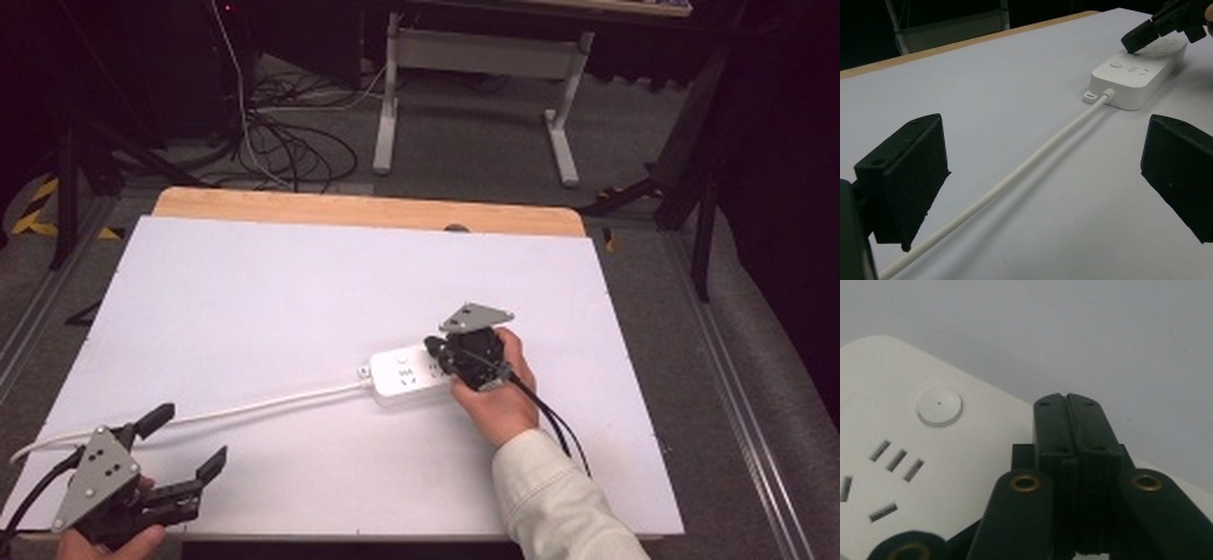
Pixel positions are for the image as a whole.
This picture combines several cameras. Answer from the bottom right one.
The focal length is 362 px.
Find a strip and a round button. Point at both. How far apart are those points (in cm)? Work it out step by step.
Strip: pixel (855, 460), depth: about 10.7 cm
Round button: pixel (940, 406), depth: about 11.7 cm
Offset in the image plane: about 2.8 cm
Depth offset = 11.7 - 10.7 = 1.0 cm
Total distance = sqrt(offset in the image plane^2 + depth offset^2) = sqrt(2.8^2 + 1.0^2) = 3.0 cm
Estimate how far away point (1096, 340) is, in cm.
18.3
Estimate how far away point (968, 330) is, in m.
0.180
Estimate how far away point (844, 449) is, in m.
0.109
